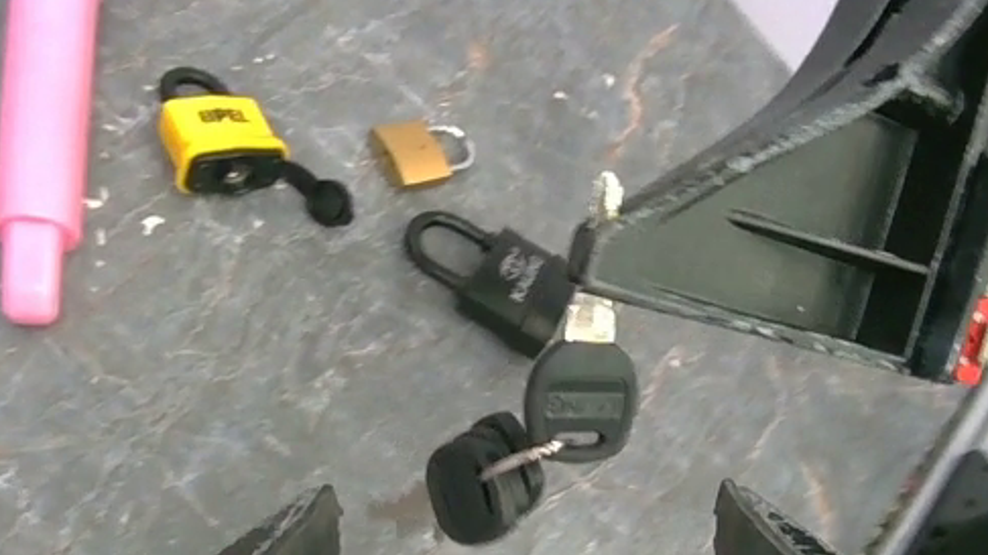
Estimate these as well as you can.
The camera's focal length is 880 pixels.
Input: Using a camera frame where z increases straight out from the lens, is the z value of the black padlock at column 503, row 275 larger than that of the key at column 584, row 395?
A: yes B: no
Output: A: yes
Input: A robot reported the black padlock at column 503, row 275 as the less distant object compared with the key at column 584, row 395. Was that report accurate?
A: yes B: no
Output: B: no
